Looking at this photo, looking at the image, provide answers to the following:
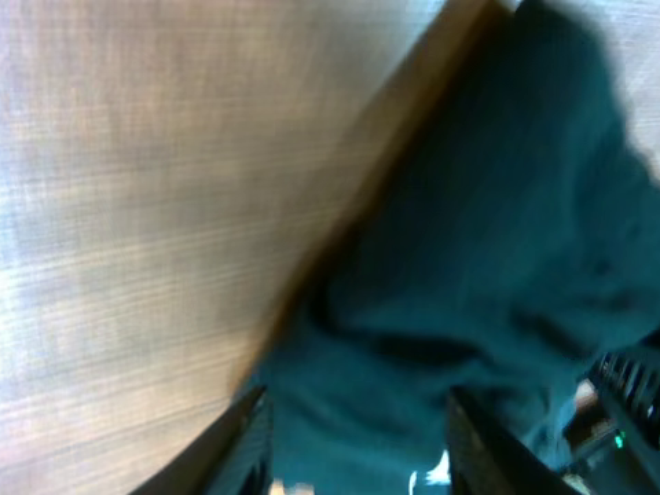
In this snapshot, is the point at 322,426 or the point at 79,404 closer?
the point at 79,404

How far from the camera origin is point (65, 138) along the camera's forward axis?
98mm

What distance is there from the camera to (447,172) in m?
0.134

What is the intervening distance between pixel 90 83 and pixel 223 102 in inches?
1.06

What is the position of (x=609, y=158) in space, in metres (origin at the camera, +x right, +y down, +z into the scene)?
(0.099, -0.031, 0.149)

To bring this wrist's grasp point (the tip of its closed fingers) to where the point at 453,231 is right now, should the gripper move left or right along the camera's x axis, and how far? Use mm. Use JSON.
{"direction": "right", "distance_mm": 33}

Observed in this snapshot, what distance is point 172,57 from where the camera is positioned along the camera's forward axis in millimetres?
97

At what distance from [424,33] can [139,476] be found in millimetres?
181

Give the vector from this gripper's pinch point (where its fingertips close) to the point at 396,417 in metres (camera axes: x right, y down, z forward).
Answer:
(0.019, 0.030, 0.072)

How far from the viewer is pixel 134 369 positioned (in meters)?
0.141

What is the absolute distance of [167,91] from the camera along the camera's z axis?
100 millimetres

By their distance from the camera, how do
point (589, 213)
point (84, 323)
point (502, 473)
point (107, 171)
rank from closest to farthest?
point (502, 473)
point (107, 171)
point (84, 323)
point (589, 213)

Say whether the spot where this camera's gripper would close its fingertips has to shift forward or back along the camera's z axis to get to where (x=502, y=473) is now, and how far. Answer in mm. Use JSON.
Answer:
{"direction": "back", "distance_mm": 36}

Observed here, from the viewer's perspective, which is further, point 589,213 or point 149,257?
point 589,213

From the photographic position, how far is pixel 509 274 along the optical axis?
153mm

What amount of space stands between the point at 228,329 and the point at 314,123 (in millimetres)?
72

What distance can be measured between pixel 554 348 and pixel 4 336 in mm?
181

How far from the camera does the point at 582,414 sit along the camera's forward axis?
1.235 ft

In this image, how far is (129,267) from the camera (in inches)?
4.76

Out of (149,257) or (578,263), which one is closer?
(149,257)

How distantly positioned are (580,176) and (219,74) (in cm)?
11.9

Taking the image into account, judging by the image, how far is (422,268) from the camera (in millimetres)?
142

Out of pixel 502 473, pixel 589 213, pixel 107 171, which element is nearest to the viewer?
pixel 502 473

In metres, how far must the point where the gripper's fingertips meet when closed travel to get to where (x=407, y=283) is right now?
0.057

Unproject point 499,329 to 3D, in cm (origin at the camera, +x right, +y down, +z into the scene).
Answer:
(6.4, 3.1, 16.2)

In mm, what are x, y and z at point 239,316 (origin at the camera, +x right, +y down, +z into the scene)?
(-29, 22, 147)
